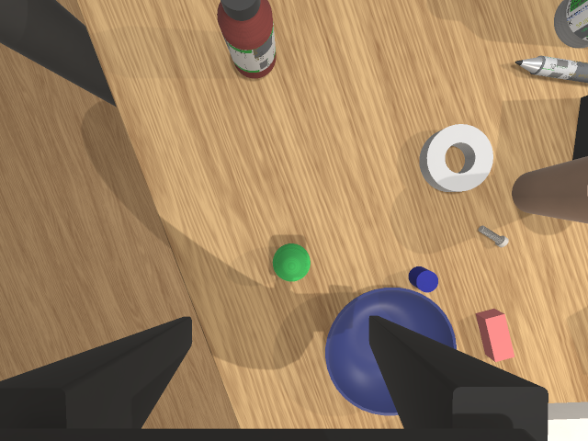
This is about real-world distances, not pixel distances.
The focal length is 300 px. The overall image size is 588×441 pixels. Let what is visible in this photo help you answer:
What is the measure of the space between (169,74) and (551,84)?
1.365ft

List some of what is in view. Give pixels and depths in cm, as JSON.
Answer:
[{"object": "bottle", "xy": [248, 35], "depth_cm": 24.9}, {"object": "cylinder", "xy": [423, 279], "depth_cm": 32.0}, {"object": "bolt", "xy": [493, 236], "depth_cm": 33.1}, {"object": "ball", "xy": [291, 262], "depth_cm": 29.9}, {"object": "bowl", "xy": [356, 353], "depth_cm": 34.2}, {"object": "block", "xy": [494, 334], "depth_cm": 32.9}]

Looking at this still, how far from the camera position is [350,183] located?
33.5cm

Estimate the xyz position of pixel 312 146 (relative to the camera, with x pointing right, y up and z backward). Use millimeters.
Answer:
(21, 81, -332)

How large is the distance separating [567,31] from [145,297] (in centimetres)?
112.7

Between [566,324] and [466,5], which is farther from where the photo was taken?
[566,324]

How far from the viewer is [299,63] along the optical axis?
32.7cm

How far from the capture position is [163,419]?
1024 millimetres

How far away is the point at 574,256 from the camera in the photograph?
1.126ft

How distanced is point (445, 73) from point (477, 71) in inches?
1.39

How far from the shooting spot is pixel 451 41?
1.075 ft

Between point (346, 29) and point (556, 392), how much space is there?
18.73 inches

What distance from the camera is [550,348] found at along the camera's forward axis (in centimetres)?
34.9

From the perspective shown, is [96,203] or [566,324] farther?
[96,203]

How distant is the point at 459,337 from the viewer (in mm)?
347

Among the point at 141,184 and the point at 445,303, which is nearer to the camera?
the point at 445,303

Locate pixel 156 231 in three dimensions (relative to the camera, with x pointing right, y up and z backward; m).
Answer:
(-0.448, -0.037, -0.987)

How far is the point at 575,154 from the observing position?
0.33m
